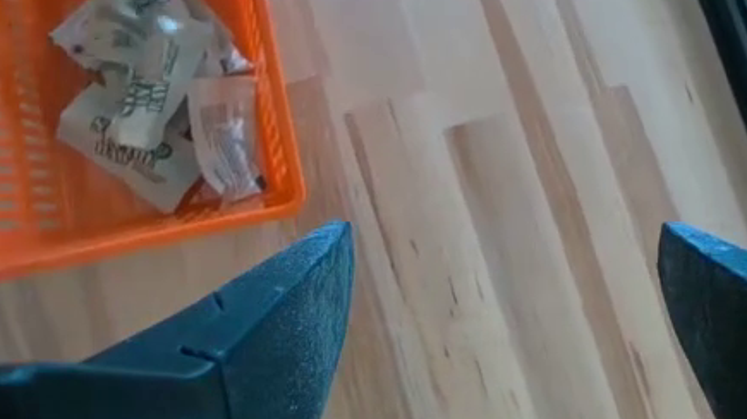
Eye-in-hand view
1. If the photo were flipped vertically, which side would the packet near (220, 95) be on, right or left?
Left
2. To centre the small square orange plastic bin near (48, 215) in the frame, would a left or right pan of the camera help?
Left
